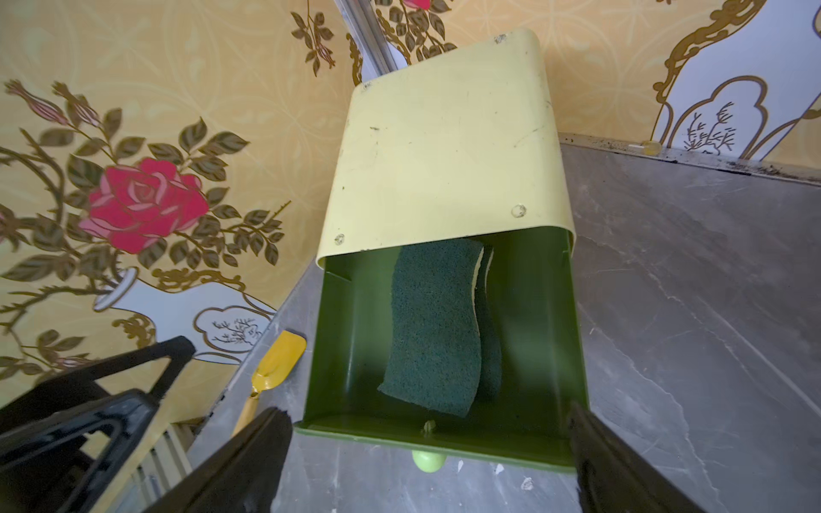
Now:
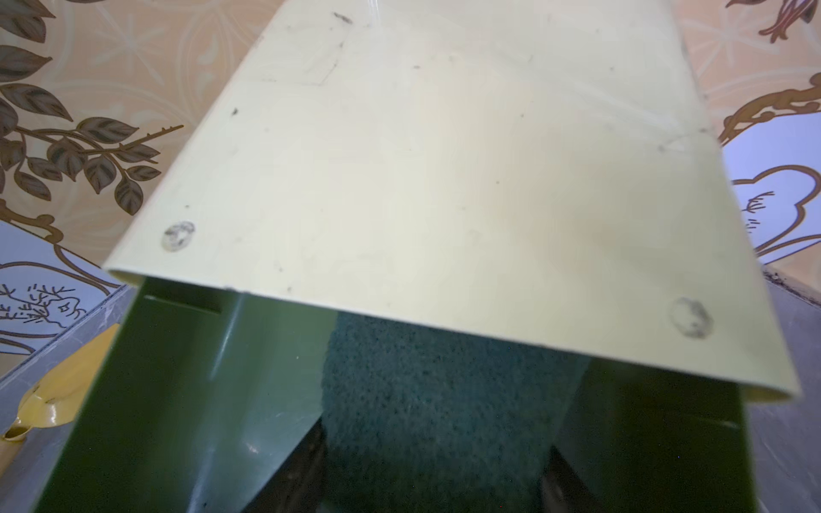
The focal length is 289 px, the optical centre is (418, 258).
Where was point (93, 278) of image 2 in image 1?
[261, 311]
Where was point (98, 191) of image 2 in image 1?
[257, 255]
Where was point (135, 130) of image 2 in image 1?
[268, 212]
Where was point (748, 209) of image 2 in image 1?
[720, 121]
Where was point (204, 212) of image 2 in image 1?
[345, 228]
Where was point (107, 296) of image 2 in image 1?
[269, 321]
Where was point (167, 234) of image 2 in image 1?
[335, 240]
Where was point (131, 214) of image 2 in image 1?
[273, 264]
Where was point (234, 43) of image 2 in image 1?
[308, 139]
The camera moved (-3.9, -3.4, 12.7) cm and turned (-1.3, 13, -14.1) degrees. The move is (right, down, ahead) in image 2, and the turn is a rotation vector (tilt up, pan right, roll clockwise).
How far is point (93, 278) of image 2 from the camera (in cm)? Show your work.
Same point in image 1: (261, 311)
Lens distortion: small
With the camera's turn undone = (261, 311) rotated by (1.3, -13, 14.1) degrees = (154, 257)
Disparity in x = 154 − 93 = 61 px
Pixels from centre = 154 − 418 = -264 px
Depth = (focal length × move right − pixels from centre × move ahead) ÷ disparity = (289 × (-3.9) − (-264) × 12.7) ÷ 61 = (-1127.1 − (-3352.8)) ÷ 61 = 2225.7 ÷ 61 = 36.5 cm
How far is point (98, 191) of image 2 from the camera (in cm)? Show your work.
Same point in image 1: (257, 255)
Lens distortion: small
With the camera's turn undone = (257, 255) rotated by (1.3, -13, 14.1) degrees = (165, 192)
Disparity in x = 165 − 98 = 67 px
Pixels from centre = 165 − 418 = -253 px
Depth = (focal length × move right − pixels from centre × move ahead) ÷ disparity = (289 × (-3.9) − (-253) × 12.7) ÷ 67 = (-1127.1 − (-3213.1)) ÷ 67 = 2086 ÷ 67 = 31.1 cm
